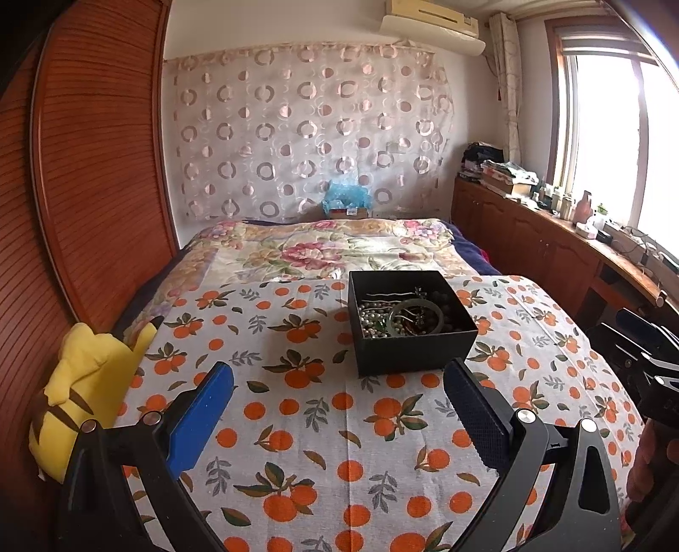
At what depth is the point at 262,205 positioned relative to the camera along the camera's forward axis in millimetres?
1980

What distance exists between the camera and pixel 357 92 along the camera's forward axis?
1570 millimetres

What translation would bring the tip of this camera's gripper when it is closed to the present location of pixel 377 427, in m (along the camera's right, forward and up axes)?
(0.036, 0.085, -0.094)

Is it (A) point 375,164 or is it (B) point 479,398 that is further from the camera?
(A) point 375,164

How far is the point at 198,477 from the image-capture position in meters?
0.157

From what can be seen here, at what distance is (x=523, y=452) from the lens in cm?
4.6

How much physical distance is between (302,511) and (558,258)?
158.0cm

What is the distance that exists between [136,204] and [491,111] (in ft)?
8.812

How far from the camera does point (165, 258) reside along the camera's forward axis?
1.034 m

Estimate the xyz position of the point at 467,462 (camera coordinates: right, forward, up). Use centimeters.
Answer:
(11.6, 17.6, -15.7)

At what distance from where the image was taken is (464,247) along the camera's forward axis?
1254 mm

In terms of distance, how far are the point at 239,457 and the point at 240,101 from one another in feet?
7.000

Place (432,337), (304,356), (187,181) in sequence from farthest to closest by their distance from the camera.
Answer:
(187,181)
(304,356)
(432,337)

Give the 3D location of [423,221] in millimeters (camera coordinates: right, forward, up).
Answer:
(510, 1477, 403)

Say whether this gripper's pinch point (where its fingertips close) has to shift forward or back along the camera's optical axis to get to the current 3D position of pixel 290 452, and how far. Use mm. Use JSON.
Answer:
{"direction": "forward", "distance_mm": 62}

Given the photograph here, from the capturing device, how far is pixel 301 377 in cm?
26.4

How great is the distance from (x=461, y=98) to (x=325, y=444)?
249.9 centimetres

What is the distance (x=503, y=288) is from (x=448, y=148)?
197.4cm

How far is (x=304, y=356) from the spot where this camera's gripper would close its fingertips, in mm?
171

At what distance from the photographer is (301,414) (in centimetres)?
22.7

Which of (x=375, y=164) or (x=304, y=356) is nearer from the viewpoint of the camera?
(x=304, y=356)

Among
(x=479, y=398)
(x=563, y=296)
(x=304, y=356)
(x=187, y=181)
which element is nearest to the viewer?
(x=479, y=398)

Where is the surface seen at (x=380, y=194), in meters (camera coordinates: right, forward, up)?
(0.348, 2.050, 0.782)

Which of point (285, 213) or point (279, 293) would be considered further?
point (285, 213)

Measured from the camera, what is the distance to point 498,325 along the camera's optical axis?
33.4cm

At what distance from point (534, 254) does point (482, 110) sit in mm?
1438

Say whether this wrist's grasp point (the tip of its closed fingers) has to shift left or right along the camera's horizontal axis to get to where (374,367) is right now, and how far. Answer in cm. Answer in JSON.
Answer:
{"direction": "right", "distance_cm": 3.7}
